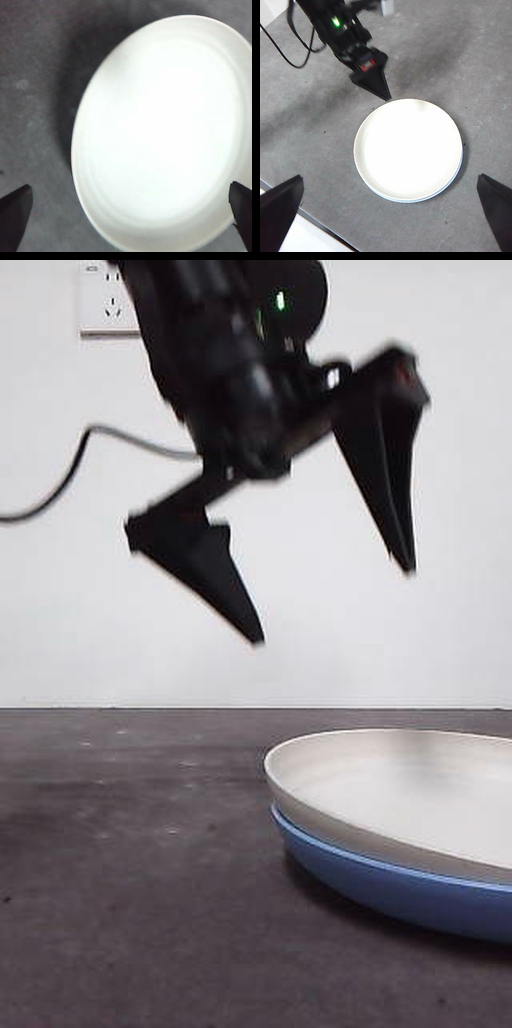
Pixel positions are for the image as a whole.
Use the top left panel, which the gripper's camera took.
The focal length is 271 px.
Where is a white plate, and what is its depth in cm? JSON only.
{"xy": [175, 126], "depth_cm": 25.2}
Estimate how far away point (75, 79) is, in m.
0.219
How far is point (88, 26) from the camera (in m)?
0.216
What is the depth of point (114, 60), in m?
0.208
